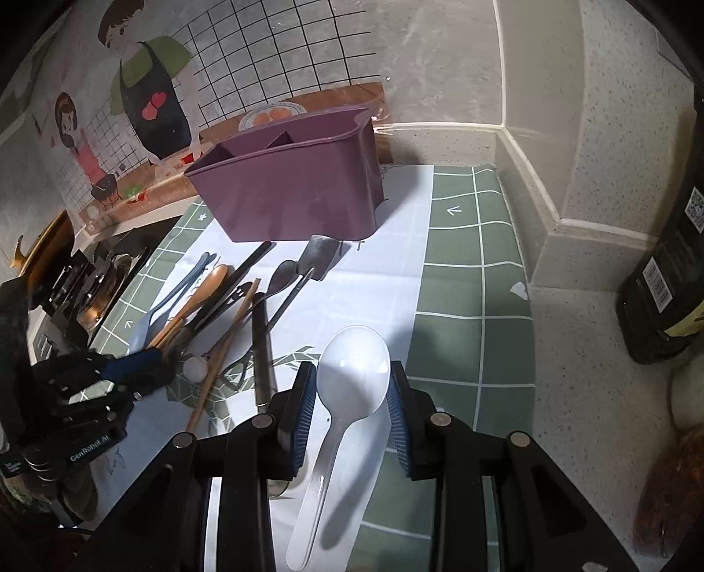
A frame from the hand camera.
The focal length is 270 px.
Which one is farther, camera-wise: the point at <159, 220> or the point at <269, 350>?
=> The point at <159, 220>.
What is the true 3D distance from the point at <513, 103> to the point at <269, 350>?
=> 34.3 cm.
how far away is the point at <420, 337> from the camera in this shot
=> 17.6 cm.
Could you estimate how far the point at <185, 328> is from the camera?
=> 23.0 cm.
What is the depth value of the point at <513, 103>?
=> 19.2 cm.
